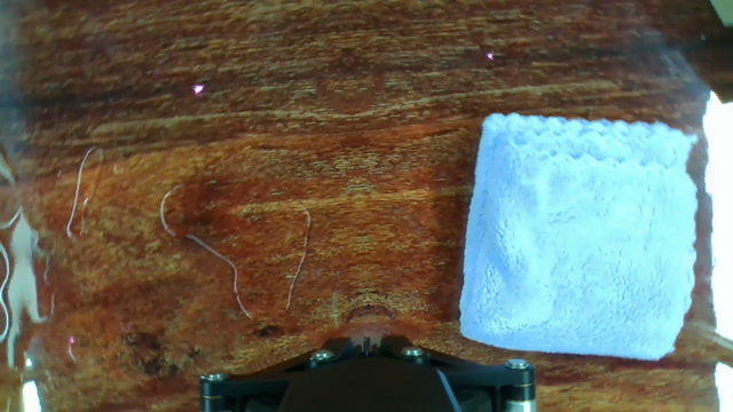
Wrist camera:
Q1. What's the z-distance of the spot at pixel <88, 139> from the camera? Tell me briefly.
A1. About 38 centimetres.

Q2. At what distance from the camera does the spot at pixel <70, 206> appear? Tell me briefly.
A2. Depth: 38 centimetres.

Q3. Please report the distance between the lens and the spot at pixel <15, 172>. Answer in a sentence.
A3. Its depth is about 38 centimetres.

